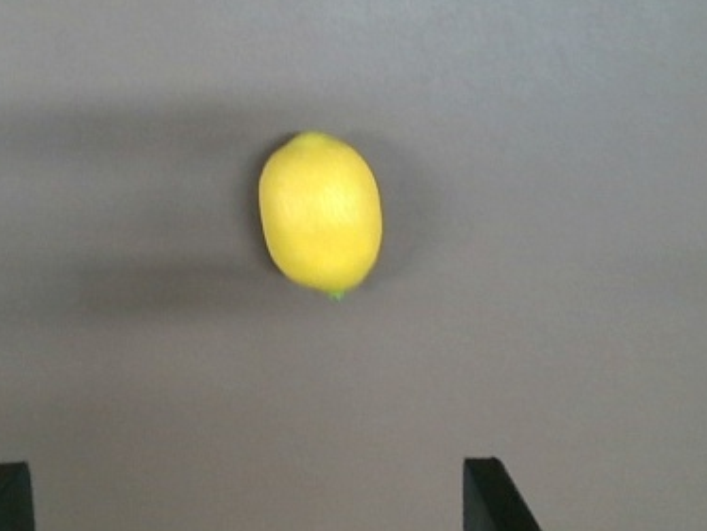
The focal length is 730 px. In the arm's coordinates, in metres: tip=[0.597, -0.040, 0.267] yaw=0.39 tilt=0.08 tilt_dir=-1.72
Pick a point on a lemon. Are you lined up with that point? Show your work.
Lemon: pixel (320, 201)
Going straight down, the gripper lands at: (287, 254)
Error right in the image ≈ 0.016 m
Error up in the image ≈ 0.027 m
Image right, in the arm's axes = (cos(yaw), sin(yaw)) = (cos(0.39), sin(0.39)) = (0.925, 0.380)
Image up, in the arm's axes = (-sin(yaw), cos(yaw)) = (-0.380, 0.925)
Move = error right * image right + error up * image up = 0.016 * (0.925, 0.380) + 0.027 * (-0.380, 0.925) = (0.005, 0.031) m
Target = tip + move = (0.597, -0.040) + (0.005, 0.031) = (0.602, -0.009) m
Length of the move = sqrt(0.005^2 + 0.031^2) = 0.031 m
Lined up (within 0.02 m)? 0.031 >= 0.02, so no
